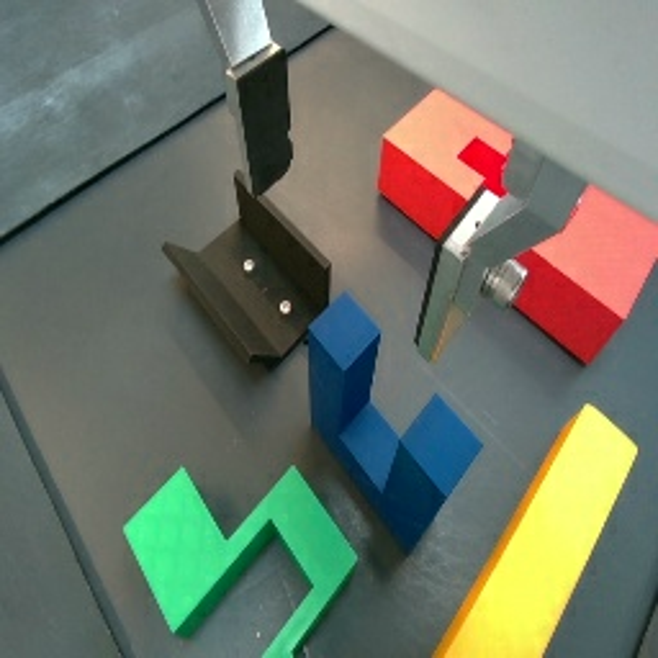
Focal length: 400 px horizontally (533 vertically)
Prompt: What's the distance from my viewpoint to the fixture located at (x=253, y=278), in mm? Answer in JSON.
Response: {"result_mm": 364}

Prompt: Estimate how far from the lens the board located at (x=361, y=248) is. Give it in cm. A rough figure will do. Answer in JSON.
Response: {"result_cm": 39}

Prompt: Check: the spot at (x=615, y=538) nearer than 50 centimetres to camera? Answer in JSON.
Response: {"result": true}

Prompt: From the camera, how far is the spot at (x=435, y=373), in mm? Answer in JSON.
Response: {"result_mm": 330}

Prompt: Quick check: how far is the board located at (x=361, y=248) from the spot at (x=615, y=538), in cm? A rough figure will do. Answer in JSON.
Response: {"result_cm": 26}

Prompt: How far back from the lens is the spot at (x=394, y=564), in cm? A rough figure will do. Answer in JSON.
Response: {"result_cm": 27}

